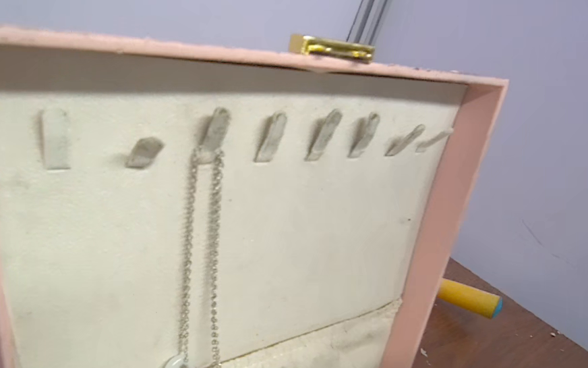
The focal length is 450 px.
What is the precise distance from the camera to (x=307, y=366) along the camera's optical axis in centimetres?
30.7

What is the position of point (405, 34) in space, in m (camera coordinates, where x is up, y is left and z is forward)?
(0.192, -0.155, 0.764)

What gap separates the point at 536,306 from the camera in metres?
0.67

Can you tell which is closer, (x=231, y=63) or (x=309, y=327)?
(x=231, y=63)

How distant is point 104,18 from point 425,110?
0.36 m

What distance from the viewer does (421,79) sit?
0.948 ft

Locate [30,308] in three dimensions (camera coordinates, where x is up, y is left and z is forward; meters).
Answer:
(-0.045, 0.105, 0.162)

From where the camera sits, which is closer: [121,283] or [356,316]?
[121,283]

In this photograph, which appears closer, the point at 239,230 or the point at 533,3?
the point at 239,230

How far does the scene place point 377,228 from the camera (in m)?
0.32

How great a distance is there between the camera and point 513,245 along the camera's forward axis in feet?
2.23

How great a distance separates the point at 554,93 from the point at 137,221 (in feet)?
1.99

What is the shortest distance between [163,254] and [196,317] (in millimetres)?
44

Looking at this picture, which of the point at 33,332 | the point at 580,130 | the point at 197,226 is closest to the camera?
the point at 33,332

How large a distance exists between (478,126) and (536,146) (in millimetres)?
386

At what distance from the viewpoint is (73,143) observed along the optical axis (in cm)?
15.8

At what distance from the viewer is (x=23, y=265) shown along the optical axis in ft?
0.51

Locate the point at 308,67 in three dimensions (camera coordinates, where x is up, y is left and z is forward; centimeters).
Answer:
(4.5, -0.4, 22.0)

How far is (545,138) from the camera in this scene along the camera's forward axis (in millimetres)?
657

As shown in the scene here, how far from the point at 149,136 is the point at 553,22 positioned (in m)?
0.61

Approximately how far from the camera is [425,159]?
0.33 m

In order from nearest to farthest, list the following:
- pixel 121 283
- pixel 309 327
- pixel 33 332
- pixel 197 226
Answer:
1. pixel 33 332
2. pixel 121 283
3. pixel 197 226
4. pixel 309 327

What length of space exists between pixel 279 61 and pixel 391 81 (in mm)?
88
